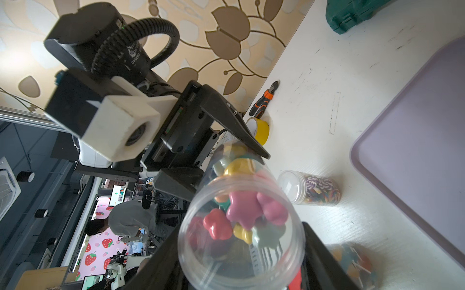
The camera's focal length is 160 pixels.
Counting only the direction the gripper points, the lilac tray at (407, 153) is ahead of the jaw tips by one hundred forty-seven millimetres.
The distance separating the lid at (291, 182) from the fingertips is one hundred ninety-seven millimetres.
